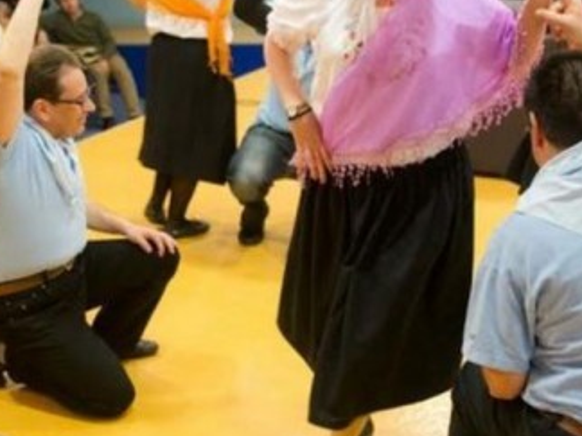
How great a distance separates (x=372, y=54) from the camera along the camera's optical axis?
2.09m

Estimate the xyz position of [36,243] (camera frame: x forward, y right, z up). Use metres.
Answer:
(2.85, -0.66, -0.07)

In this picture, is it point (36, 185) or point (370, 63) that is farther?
point (36, 185)

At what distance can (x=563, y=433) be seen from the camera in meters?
1.91

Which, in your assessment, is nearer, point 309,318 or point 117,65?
point 309,318

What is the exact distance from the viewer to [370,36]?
6.87ft

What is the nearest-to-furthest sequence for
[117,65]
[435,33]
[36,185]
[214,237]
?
[435,33] < [36,185] < [214,237] < [117,65]

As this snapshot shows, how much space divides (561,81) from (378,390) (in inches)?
29.4

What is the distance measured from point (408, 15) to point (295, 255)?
0.59 metres

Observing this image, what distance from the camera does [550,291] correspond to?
1.81 metres

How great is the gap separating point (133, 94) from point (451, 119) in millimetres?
5150

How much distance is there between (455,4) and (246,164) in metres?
2.06

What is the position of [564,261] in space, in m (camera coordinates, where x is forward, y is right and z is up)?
(1.79, 0.43, -0.07)

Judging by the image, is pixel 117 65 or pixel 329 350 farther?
pixel 117 65

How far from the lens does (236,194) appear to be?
13.6 feet

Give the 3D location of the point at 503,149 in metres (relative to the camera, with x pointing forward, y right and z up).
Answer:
(5.06, 0.95, 0.31)

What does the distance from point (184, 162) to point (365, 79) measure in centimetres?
220

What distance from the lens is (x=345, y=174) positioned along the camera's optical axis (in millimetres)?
2238

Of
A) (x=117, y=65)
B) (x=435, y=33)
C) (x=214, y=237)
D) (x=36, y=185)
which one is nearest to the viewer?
(x=435, y=33)

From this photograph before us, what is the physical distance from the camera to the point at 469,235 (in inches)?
89.6

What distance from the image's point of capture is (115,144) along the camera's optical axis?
19.0 ft

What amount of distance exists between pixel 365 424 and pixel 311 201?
705 mm

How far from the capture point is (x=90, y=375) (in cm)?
291
